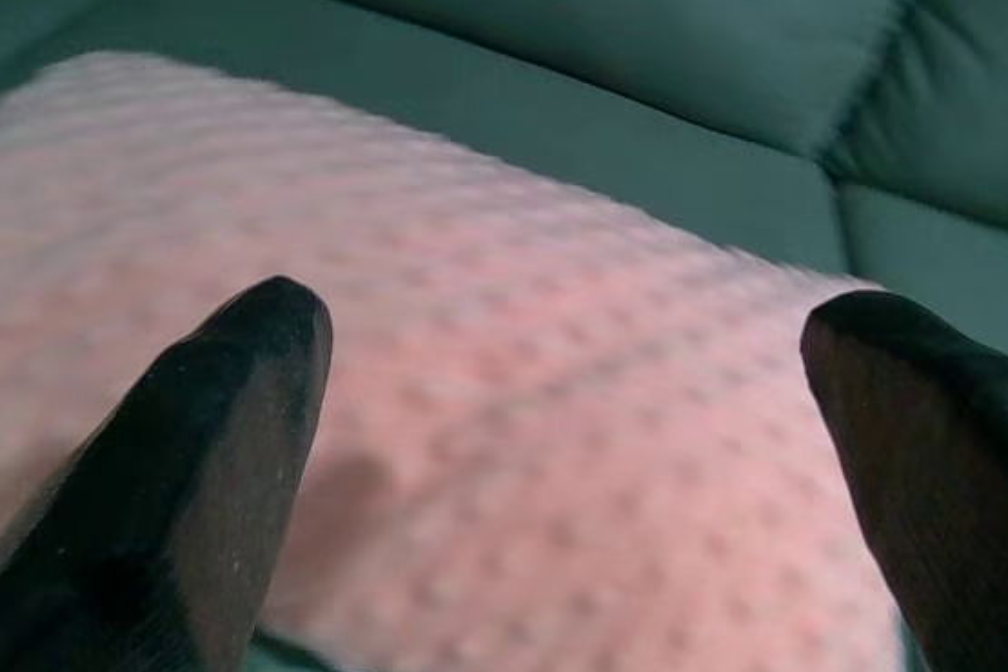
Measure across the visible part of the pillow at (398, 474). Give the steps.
Real size ≈ 19.2 cm
Opposite edges: (341, 664), (495, 160)
Size in pixels = √((495 - 341)² + (664 - 160)²) = 527 px
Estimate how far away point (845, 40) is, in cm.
53.7
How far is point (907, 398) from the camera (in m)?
0.080
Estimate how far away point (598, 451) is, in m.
0.222
